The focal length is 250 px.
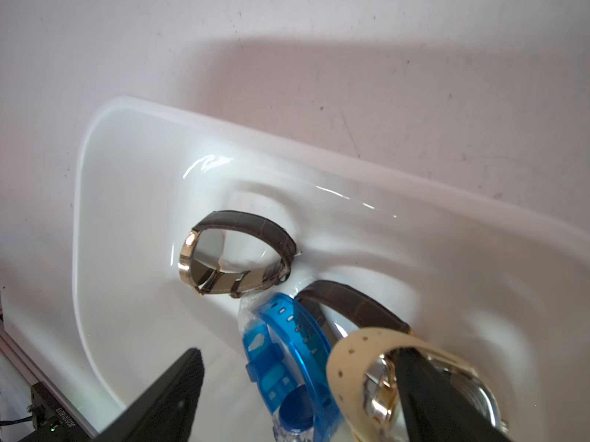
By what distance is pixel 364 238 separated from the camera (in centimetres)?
13.2

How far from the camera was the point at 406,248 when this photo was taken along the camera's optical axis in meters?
0.123

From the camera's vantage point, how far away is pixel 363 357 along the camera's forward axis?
0.294 ft

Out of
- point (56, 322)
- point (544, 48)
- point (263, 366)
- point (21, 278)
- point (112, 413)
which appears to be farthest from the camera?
point (21, 278)

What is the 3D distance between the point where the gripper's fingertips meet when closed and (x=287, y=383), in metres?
0.073

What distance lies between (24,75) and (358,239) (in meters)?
0.445

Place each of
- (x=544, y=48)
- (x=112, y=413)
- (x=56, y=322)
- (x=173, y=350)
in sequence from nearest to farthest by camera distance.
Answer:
1. (x=544, y=48)
2. (x=173, y=350)
3. (x=112, y=413)
4. (x=56, y=322)

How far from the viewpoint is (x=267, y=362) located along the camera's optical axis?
160mm

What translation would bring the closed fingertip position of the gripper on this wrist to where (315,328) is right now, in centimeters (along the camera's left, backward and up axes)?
(-0.6, -3.5, -0.2)

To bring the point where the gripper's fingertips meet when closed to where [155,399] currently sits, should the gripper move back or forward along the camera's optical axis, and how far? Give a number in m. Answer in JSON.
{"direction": "back", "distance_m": 0.025}

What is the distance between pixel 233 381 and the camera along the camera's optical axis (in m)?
0.174

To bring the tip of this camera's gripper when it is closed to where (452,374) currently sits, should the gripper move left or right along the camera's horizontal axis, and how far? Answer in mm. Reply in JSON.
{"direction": "right", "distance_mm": 65}

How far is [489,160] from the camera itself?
10.4 cm

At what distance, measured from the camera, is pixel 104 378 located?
0.529 feet

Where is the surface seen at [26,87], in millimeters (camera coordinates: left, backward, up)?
(328, -318, 154)

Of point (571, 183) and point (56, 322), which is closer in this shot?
point (571, 183)

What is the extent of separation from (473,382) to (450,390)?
0.174 feet

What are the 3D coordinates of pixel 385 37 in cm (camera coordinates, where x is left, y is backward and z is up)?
(-4.4, -11.9, 8.4)

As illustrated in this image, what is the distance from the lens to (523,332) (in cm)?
10.5

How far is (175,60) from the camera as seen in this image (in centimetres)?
18.8

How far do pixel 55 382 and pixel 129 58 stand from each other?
0.441 m

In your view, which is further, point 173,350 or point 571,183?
point 173,350

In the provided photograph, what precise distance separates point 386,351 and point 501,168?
0.087 metres

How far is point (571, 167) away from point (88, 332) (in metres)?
0.278

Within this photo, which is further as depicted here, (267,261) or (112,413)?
(112,413)

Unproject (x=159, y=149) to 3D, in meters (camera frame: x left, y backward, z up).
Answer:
(0.095, -0.179, 0.047)

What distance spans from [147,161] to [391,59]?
0.545 feet
